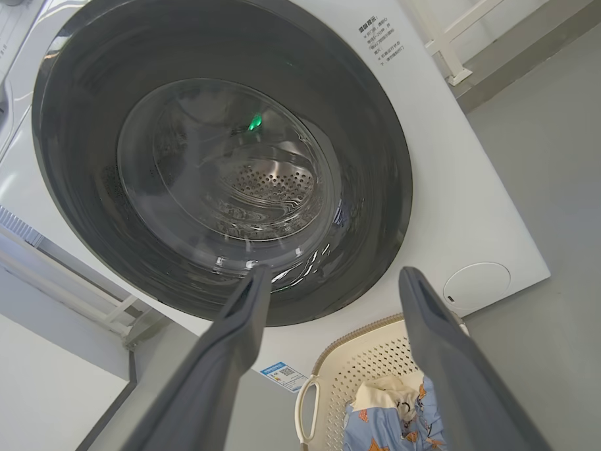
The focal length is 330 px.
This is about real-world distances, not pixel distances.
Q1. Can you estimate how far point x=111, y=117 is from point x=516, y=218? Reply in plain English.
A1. The real-world distance between point x=516, y=218 and point x=111, y=117 is approximately 54.0 cm.

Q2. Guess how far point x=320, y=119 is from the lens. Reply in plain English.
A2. Point x=320, y=119 appears at a camera distance of 35.5 cm.

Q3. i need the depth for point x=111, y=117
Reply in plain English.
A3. From the look of it, point x=111, y=117 is 39.7 cm from the camera.

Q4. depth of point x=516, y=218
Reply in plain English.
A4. Point x=516, y=218 is at a depth of 43.4 cm.

